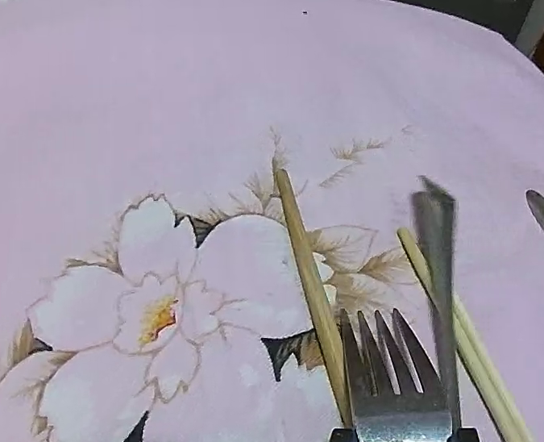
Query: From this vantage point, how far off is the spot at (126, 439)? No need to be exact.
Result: 12 centimeters
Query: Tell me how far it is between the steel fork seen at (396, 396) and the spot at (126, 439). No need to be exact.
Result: 7 centimeters
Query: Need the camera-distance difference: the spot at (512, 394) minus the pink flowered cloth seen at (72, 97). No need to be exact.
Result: -9 centimeters
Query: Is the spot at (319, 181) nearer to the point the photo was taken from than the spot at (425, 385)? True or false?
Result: false
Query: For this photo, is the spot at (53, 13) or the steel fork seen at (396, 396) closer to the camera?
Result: the steel fork seen at (396, 396)
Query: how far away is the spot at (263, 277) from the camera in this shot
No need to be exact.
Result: 16 centimeters
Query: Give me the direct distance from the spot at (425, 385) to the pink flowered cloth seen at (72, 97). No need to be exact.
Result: 21 centimeters
